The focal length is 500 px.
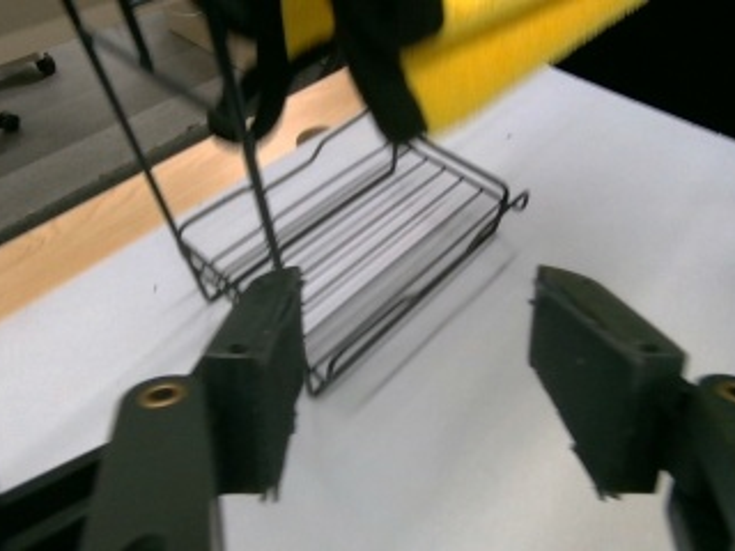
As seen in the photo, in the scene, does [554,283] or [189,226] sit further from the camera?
[189,226]

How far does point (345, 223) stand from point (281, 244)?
53 millimetres

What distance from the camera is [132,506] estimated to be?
4.9 cm

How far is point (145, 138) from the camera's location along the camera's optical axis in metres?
1.47

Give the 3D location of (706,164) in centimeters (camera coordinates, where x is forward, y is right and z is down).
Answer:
(44.5, 30.4, -10.0)

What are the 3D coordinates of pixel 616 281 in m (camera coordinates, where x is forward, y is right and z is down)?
(0.359, 0.180, 0.004)

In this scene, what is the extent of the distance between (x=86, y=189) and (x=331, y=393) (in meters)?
1.30

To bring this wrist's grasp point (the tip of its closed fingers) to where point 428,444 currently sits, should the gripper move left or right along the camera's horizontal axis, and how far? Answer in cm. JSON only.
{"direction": "right", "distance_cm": 2.5}

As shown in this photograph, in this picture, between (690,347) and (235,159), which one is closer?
(690,347)

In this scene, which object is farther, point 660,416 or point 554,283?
point 554,283

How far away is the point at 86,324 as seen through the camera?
33.3 cm

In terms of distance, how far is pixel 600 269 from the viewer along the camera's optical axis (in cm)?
36.7

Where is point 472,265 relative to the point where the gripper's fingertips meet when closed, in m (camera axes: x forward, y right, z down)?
(0.256, 0.068, -0.015)

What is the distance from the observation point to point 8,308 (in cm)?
36.4

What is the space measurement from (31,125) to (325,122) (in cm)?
144.3

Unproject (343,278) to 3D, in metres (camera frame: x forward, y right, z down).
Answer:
(0.361, -0.017, 0.002)

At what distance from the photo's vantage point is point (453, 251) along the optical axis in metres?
0.38

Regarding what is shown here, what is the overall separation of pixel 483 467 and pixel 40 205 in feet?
4.61

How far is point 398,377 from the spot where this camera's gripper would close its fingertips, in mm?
205

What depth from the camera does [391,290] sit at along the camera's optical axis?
1.161ft

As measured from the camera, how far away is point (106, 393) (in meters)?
0.30

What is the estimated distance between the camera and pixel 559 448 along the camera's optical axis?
0.925 ft

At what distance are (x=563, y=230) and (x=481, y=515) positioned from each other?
0.750ft

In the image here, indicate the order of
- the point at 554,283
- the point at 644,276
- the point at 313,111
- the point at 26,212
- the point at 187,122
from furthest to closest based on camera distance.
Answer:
the point at 187,122, the point at 26,212, the point at 313,111, the point at 644,276, the point at 554,283

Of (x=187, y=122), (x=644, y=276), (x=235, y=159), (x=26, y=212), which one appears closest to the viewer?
(x=644, y=276)

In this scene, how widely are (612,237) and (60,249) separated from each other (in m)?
0.44

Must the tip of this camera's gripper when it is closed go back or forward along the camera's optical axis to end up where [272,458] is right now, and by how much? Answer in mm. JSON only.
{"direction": "back", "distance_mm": 37}
